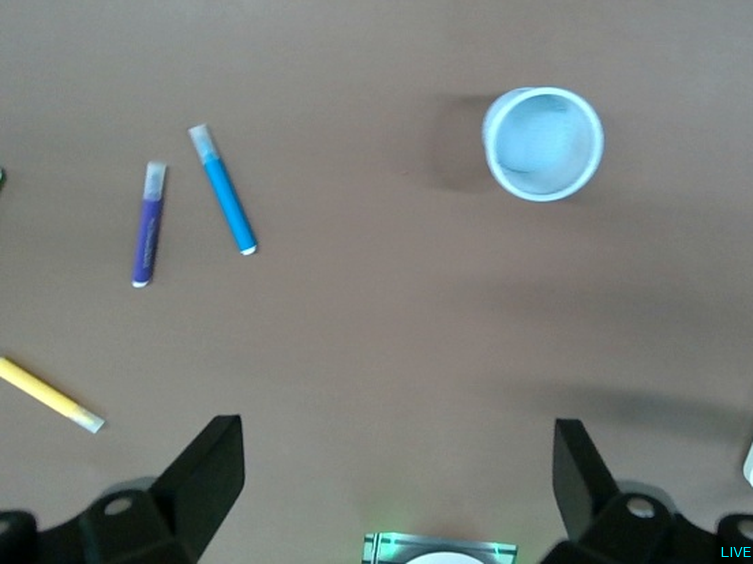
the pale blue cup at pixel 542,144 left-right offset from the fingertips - right: 11.3 cm
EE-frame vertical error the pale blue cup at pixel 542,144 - up: 11.1 cm
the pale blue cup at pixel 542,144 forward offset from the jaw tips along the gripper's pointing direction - 35.9 cm
